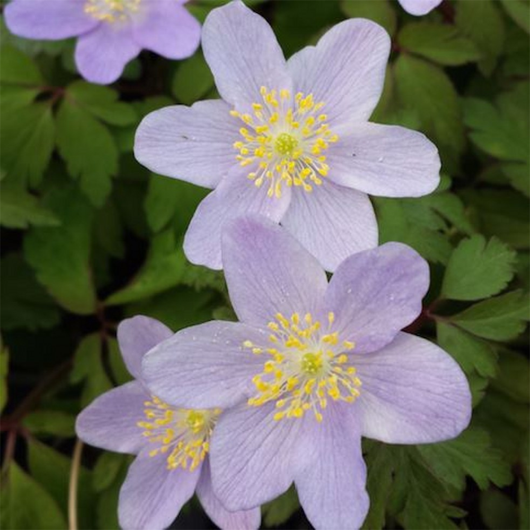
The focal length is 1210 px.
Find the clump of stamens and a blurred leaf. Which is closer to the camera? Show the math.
Clump of stamens: pixel (303, 367), depth ≈ 14.9 cm
Blurred leaf: pixel (65, 252), depth ≈ 19.0 cm
Compare the depths: 14.9 < 19.0
Answer: clump of stamens
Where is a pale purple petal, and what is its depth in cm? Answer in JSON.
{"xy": [205, 365], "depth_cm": 14.4}
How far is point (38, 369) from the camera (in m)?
0.21
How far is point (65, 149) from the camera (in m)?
0.19
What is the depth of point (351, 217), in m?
0.15
